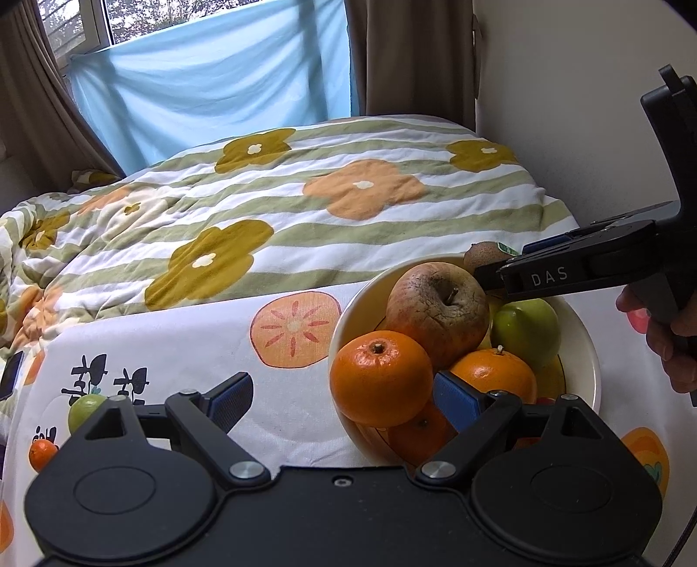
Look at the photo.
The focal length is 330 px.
[INFO] the wrinkled apple seen at (437, 308) to the orange seen at (380, 377) depth separation (metres): 0.029
[INFO] the bowl seen at (584, 349) to pixel (96, 476) depth separation (metres): 0.148
[INFO] pixel (262, 274) to pixel (453, 287) depth separation (metres): 0.360
[INFO] pixel (435, 234) to pixel (409, 290) depth separation (metres): 0.416
